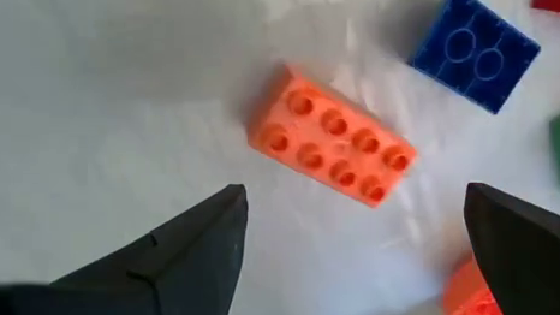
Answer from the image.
[request] Please check if the blue square block's width goes beyond 2 cm. True or false?
[reply] true
[request] What's the distance to the long orange brick from the camera position?
[reply] Close to 15.4 cm.
